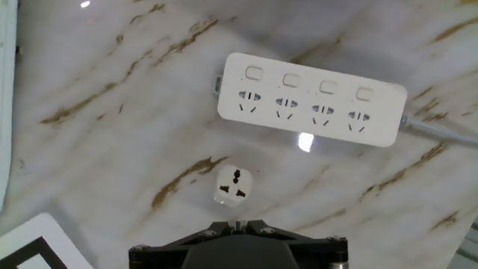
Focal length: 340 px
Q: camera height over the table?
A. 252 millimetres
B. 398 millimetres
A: B
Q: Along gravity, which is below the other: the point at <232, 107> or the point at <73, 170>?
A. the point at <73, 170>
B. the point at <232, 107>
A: A
